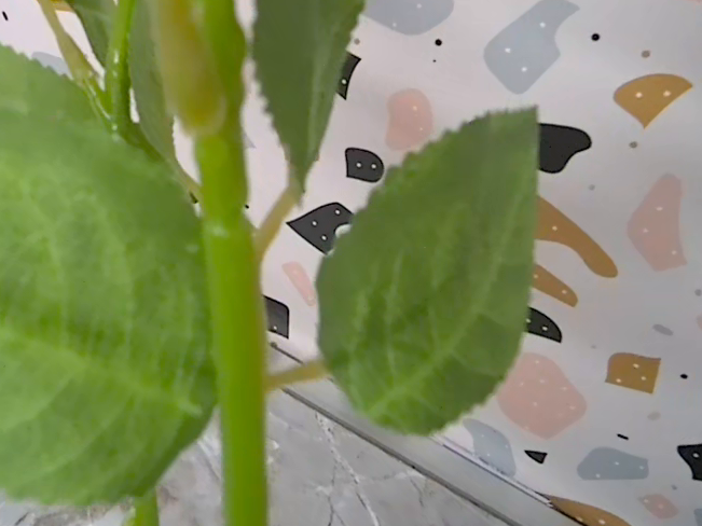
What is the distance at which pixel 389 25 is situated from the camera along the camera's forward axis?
321 mm

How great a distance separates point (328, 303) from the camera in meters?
0.088

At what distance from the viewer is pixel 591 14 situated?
291mm

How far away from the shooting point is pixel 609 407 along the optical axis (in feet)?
1.399

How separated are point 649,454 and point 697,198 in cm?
16.3

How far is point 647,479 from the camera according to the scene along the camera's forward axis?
45.0 centimetres

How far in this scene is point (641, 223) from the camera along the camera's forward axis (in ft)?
1.135

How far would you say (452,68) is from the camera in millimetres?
325

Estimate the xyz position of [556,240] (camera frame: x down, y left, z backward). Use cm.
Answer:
(-1.3, -9.6, -36.8)

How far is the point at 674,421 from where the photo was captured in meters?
0.416

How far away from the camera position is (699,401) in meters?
0.401

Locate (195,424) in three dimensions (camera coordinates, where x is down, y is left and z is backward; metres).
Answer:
(0.017, 0.019, -0.085)

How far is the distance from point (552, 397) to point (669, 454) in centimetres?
6.3

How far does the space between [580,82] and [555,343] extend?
0.148m

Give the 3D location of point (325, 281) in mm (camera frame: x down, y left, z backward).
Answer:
(2, 4, -88)
